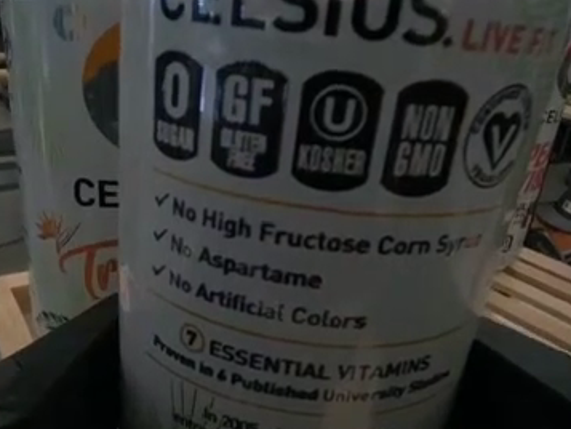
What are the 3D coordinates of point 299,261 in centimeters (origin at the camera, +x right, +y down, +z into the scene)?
(0.2, 0.6, 6.1)

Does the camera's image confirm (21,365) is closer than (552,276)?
Yes

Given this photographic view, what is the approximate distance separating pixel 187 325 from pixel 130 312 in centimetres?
1.3

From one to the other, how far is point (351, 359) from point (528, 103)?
1.46 inches

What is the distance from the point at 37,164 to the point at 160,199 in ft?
0.259

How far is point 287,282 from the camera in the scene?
2.43 inches

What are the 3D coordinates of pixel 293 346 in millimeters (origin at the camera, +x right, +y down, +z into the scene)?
(1, 16, 64)

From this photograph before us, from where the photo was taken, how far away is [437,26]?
0.178 feet

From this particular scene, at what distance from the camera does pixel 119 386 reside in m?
0.085

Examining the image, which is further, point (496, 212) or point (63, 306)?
point (63, 306)

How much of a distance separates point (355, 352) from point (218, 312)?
0.059 feet

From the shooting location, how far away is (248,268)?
0.203ft

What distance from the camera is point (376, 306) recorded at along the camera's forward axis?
2.52 inches

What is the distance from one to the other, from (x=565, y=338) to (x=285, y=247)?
25.8cm

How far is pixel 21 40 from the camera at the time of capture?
11.7 cm

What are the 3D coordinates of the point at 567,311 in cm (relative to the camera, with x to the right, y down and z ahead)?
(15.4, 5.3, 29.5)

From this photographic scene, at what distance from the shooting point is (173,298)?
6.7 centimetres

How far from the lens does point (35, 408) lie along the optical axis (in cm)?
5.8

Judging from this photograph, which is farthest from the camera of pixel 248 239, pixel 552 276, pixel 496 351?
pixel 552 276

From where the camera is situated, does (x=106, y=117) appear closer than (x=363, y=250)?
No

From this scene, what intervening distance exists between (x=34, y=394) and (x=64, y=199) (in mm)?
76

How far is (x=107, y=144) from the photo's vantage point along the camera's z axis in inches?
4.82

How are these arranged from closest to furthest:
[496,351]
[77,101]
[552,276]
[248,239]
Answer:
[248,239] < [496,351] < [77,101] < [552,276]
